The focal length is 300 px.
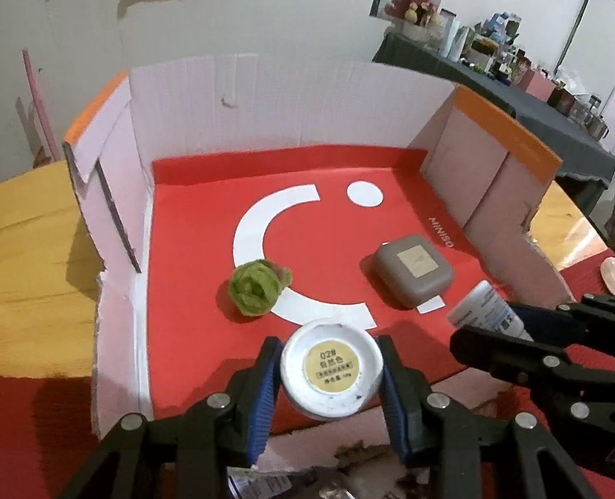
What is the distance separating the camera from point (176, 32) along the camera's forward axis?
74.0 cm

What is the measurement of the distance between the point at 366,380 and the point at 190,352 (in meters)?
0.10

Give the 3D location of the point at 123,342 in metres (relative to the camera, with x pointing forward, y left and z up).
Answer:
(0.129, 0.096, -0.046)

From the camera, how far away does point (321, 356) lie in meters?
0.10

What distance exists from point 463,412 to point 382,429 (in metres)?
0.06

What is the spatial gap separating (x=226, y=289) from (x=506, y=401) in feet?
0.66

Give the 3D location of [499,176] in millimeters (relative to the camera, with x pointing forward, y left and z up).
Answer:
(205, -155, 63)

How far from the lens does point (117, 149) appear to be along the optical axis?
0.487 ft

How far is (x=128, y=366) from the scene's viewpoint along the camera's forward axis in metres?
0.13

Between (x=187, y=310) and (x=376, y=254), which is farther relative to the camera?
(x=376, y=254)

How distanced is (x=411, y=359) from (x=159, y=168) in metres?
0.23

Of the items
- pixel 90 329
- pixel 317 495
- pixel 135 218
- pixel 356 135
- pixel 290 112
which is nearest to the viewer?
pixel 317 495

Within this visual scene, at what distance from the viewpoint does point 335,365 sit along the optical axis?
0.317ft

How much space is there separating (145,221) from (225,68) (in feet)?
0.42

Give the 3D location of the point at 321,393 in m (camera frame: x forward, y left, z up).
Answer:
(0.090, -0.004, -0.046)

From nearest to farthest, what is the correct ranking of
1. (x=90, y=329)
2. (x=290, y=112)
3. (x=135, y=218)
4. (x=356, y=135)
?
(x=90, y=329), (x=135, y=218), (x=290, y=112), (x=356, y=135)

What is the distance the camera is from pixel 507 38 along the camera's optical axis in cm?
83.5

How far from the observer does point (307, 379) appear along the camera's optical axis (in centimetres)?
9.2

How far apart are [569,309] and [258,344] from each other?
0.548 feet

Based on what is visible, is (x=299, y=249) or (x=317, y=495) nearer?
(x=317, y=495)

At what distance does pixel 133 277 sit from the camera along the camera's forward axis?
0.570 ft

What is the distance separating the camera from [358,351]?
3.95 inches

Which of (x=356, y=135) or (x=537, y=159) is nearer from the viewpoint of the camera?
(x=537, y=159)
